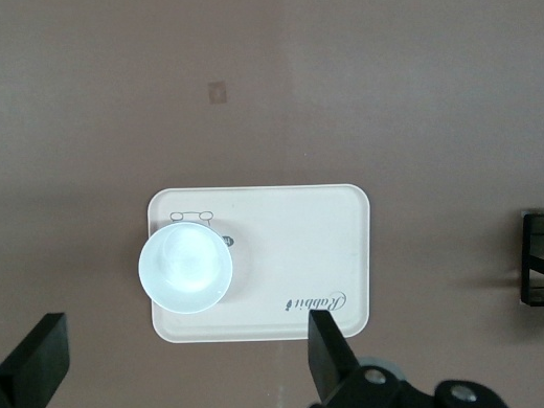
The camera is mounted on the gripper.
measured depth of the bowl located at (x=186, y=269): 0.56 m.
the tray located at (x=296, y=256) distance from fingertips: 0.43 m.
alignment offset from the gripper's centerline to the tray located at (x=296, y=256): Right: 0.12 m, down: 0.10 m.
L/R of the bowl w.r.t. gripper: Left.
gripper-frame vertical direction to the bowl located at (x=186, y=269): Down.
